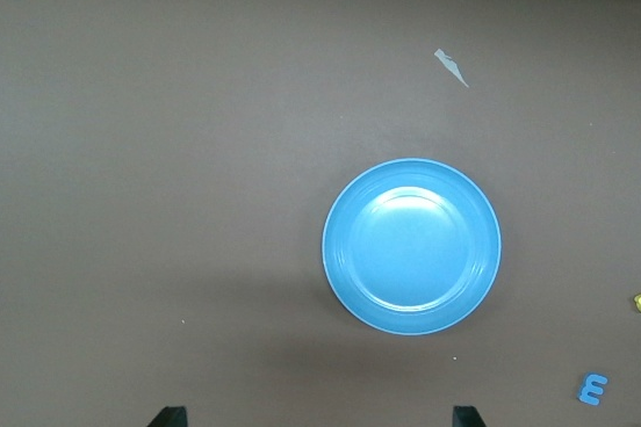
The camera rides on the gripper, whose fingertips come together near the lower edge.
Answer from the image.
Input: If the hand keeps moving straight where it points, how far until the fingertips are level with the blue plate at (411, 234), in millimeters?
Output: 358 mm in the pointing direction.
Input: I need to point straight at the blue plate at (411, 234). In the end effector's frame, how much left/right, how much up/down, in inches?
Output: You'd move 3.2 in right and 1.7 in up.
